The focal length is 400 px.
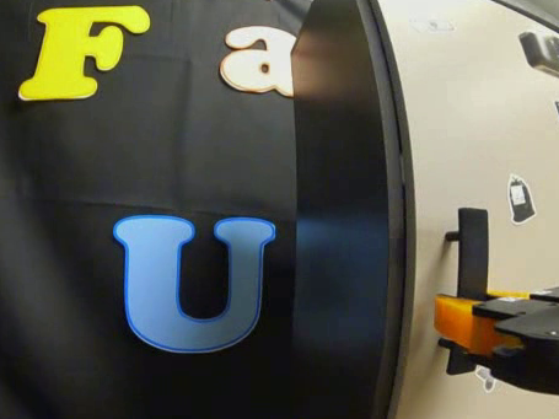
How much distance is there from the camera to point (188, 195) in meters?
0.772

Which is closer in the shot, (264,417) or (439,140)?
(439,140)

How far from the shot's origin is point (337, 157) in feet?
1.561

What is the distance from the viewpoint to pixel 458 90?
1.188 feet

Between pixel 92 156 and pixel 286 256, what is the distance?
0.462m

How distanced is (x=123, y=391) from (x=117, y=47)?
862mm

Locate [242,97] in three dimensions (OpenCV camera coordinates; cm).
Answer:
(-7.3, -28.9, 86.1)

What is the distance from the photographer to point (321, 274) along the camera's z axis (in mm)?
523

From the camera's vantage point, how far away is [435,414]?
30.9 centimetres

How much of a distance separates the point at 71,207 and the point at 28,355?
36.0cm

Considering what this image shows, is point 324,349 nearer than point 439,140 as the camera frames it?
No

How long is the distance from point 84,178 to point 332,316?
1.829 ft

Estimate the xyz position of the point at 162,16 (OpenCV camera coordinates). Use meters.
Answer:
(-0.252, -0.549, 0.835)

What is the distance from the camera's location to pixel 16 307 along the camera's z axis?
2.015ft

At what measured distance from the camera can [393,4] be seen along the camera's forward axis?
14.72 inches

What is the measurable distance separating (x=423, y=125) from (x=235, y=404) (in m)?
0.706

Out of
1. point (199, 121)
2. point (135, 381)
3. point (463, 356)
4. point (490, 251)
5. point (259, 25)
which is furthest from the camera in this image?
point (259, 25)

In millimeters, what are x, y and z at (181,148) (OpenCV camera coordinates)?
(-198, -147, 786)

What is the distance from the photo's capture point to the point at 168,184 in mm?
762

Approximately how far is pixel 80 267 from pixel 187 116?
42.2cm

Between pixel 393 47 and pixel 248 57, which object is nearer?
pixel 393 47

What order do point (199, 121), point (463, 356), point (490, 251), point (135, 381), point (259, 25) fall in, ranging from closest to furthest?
point (463, 356), point (490, 251), point (135, 381), point (199, 121), point (259, 25)

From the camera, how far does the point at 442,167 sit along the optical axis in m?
0.343
